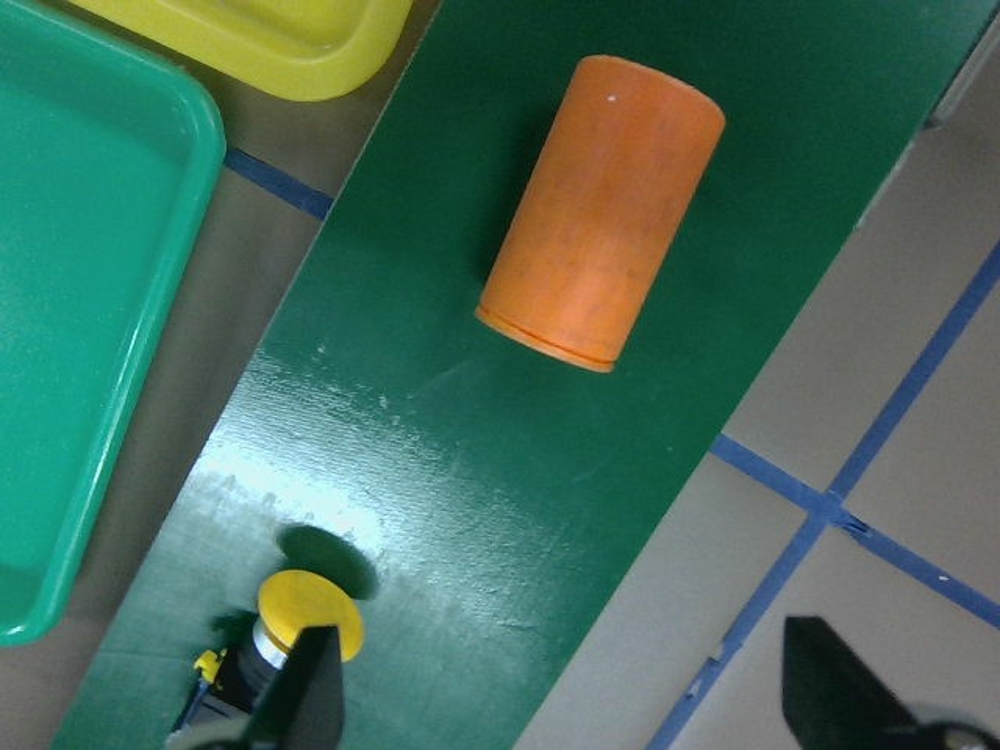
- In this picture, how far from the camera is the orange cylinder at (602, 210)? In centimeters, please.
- Approximately 20.2 centimeters.
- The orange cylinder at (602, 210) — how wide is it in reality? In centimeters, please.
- Roughly 4.6 centimeters.
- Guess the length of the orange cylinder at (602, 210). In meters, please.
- Approximately 0.082 meters.
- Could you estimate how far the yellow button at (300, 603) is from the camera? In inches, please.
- About 9.8 inches.
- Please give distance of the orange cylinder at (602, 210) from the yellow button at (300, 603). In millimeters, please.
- My estimate is 165 millimeters.
